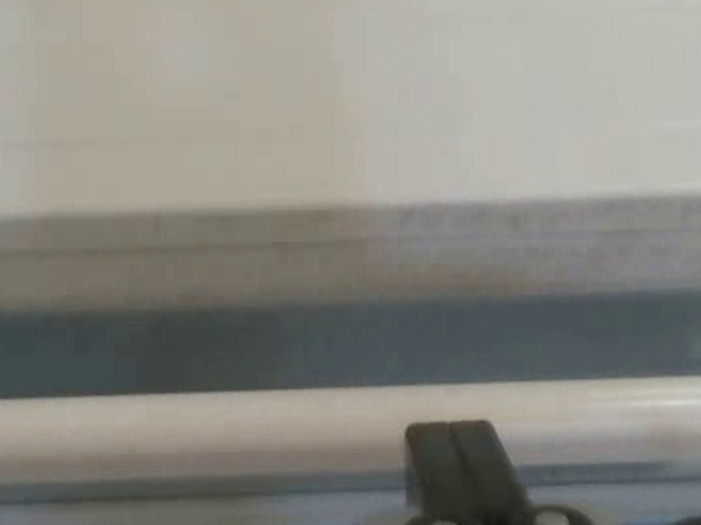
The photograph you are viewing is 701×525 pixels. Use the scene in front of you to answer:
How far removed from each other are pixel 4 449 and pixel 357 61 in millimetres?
131

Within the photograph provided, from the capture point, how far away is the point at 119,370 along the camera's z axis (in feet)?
1.848

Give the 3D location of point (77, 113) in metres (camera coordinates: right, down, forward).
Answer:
(-0.068, -0.038, 0.295)

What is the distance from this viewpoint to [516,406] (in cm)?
28.1

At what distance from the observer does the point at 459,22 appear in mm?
314

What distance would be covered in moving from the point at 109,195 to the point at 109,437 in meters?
0.058

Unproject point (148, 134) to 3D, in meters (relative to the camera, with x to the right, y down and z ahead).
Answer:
(-0.050, -0.032, 0.293)

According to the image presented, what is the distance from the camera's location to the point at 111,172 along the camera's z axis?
0.942ft

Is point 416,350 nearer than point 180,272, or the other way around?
point 180,272

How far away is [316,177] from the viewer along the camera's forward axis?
0.951ft

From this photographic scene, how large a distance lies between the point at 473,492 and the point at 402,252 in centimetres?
15.2

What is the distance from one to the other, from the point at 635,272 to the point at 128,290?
5.17 inches

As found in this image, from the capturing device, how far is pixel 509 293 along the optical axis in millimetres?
323

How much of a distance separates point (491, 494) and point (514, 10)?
0.628 feet

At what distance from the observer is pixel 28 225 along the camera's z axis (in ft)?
0.927

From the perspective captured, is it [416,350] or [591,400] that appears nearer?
[591,400]

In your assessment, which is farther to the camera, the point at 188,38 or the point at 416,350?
the point at 416,350

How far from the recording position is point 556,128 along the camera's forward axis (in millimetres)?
300

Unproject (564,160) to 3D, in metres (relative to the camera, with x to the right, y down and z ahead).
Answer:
(0.051, -0.025, 0.295)

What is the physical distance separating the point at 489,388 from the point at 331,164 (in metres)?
0.066

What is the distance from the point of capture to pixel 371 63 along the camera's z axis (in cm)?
30.7
